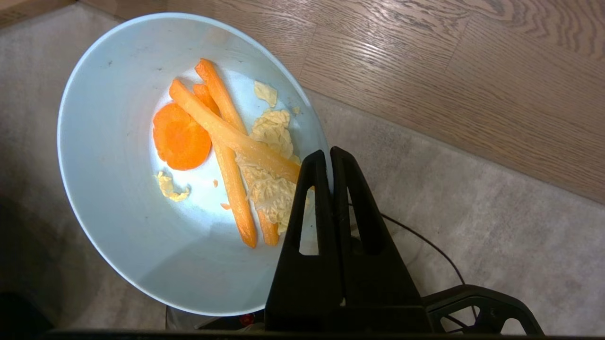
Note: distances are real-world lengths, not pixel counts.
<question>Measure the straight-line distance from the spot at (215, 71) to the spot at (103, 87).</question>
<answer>~4.6 cm</answer>
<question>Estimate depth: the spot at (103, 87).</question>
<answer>~12.6 cm</answer>
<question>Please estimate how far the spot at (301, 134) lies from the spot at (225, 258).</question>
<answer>~7.0 cm</answer>
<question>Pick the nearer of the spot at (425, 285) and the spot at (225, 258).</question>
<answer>the spot at (225, 258)</answer>
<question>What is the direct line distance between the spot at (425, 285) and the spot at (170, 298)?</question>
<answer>~85.6 cm</answer>
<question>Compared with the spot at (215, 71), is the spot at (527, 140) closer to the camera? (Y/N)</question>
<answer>N</answer>
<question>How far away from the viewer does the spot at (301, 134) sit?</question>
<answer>~14.3 cm</answer>
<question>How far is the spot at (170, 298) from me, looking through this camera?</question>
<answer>~13.0 cm</answer>
